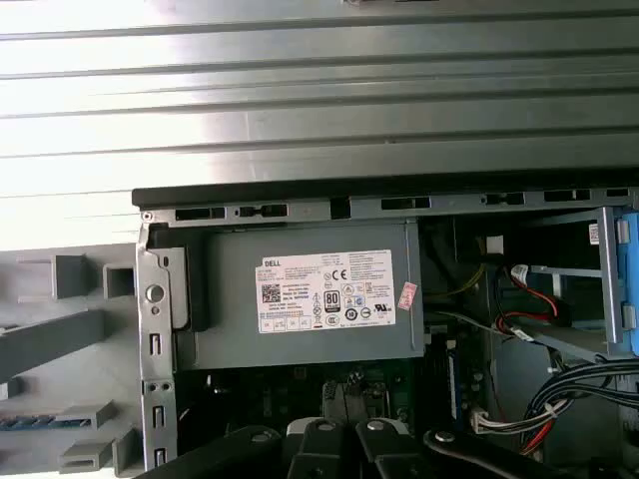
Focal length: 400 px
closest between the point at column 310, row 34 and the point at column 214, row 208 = point at column 214, row 208
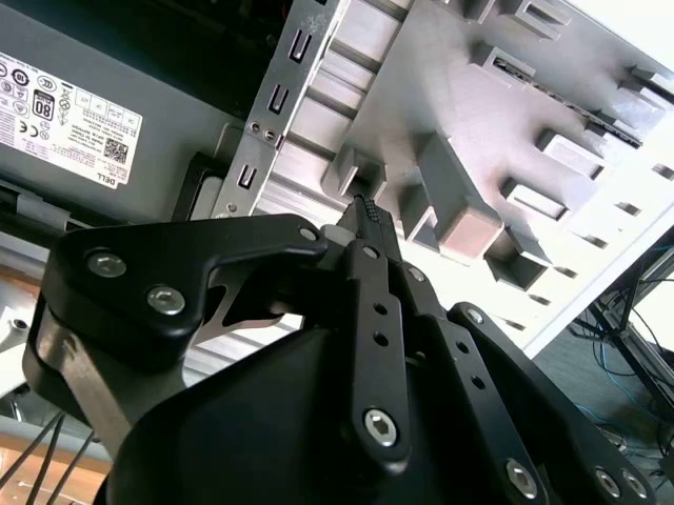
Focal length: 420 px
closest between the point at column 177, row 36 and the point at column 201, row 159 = point at column 201, row 159
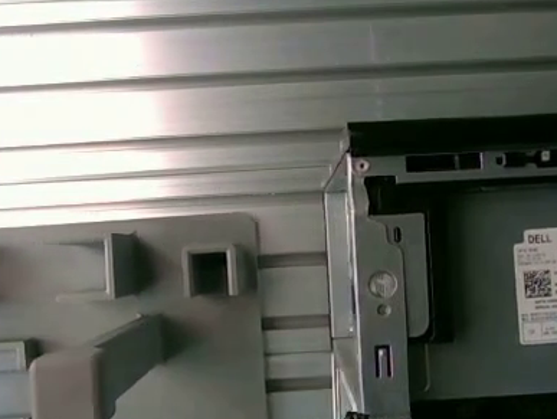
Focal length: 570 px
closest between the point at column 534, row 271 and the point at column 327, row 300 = point at column 534, row 271
